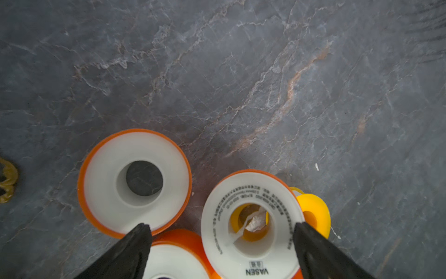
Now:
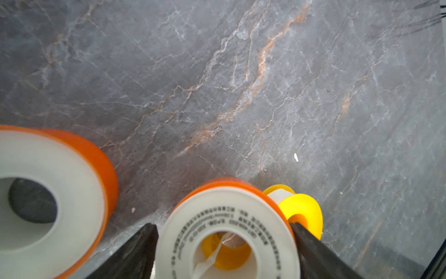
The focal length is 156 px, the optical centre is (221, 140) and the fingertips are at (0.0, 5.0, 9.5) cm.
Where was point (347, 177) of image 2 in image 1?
[364, 190]
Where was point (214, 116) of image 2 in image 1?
[253, 129]
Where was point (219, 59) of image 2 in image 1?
[258, 87]
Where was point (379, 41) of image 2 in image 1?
[393, 71]
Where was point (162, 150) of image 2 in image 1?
[215, 151]
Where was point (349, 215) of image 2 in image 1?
[367, 226]
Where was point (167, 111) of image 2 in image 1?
[221, 123]
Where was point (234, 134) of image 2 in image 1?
[267, 144]
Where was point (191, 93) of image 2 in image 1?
[237, 111]
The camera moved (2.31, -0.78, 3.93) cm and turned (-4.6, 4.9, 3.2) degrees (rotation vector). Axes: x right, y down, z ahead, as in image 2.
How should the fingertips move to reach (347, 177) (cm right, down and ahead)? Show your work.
Same point in image 1: (364, 190)
Lens distortion: small, but non-square pixels can throw off triangulation
Depth by eye ≈ 18.3 cm
Right of the camera ≈ 14.8 cm
Down from the camera ≈ 4.1 cm
From the fingertips = (right, down, depth) − fingertips = (14.8, 4.1, 18.3) − (0.0, 5.0, 9.5) = (14.8, -0.9, 8.8) cm
Is that point where the fingertips would close? no
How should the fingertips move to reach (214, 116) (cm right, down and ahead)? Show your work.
Same point in image 1: (253, 129)
Lens distortion: small
Corrected for the turn = (253, 129) rotated by (4.6, -4.9, -3.2) degrees = (239, 115)
Disparity in x = 239 − 214 = 25 px
Pixels from centre = 239 − 221 = 18 px
Depth = (focal length × move right − pixels from centre × move ahead) / disparity = (156 × 2.31 − 18 × 3.93) / 25 = (360.36 − 70.74) / 25 = 289.62 / 25 = 11.6 cm
Right of the camera = (x − centre x) × depth / focal length = (214 − 221) × 11.6 / 156 = -0.5 cm
Down from the camera = (y − centre y) × depth / focal length = (116 − 140) × 11.6 / 156 = -1.8 cm
From the fingertips = (right, down, depth) − fingertips = (-0.5, -1.8, 11.6) − (0.0, 5.0, 9.5) = (-0.5, -6.8, 2.1) cm
Is that point where the fingertips would close? no
